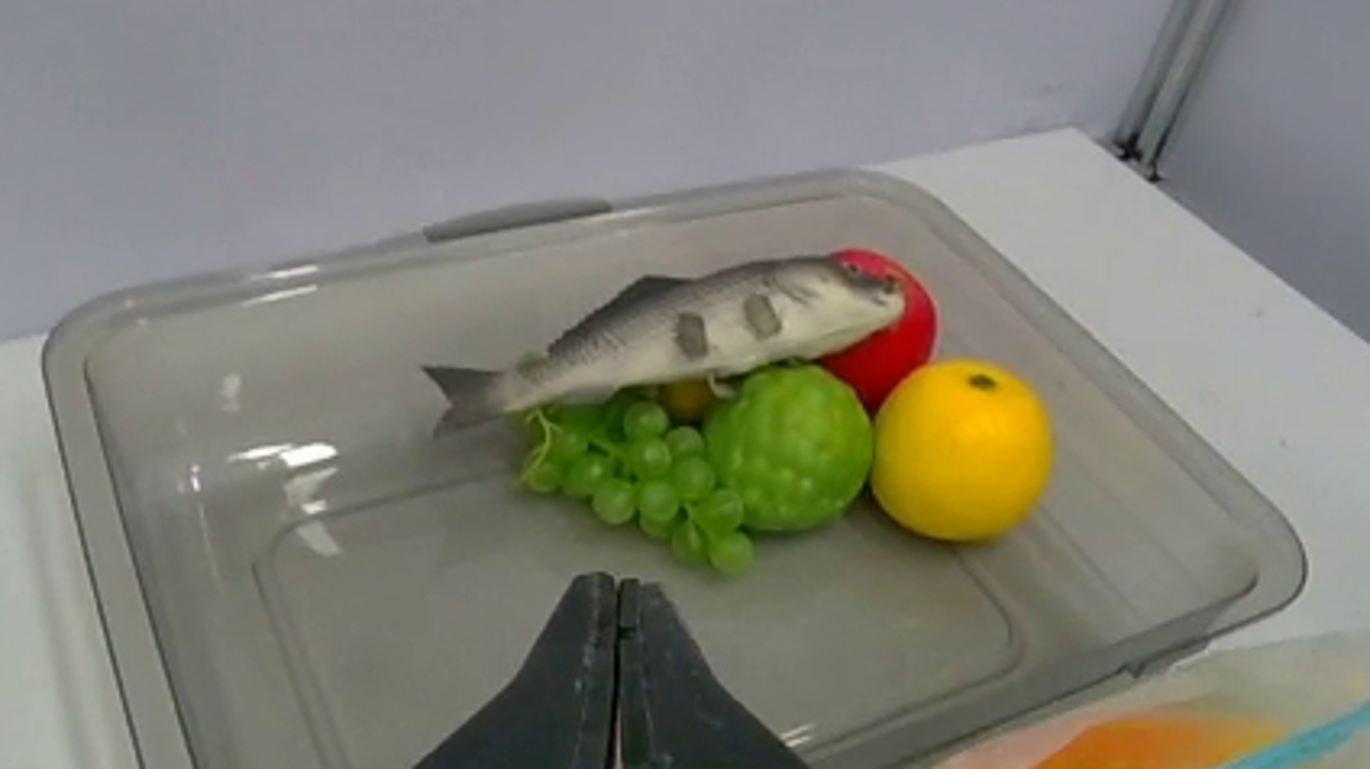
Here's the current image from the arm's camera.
Pulling a blind down over this picture from the top, which disappears first: the green fruit seen at (x=793, y=441) or the toy fish? The toy fish
After a left-right flip of the image, is the toy fish to the left or right of the yellow fruit seen at (x=958, y=473)? Right
If the arm swaps the places of the yellow fruit seen at (x=958, y=473) and the toy fish, which way does the yellow fruit seen at (x=958, y=473) travel in the image, left or right? Left
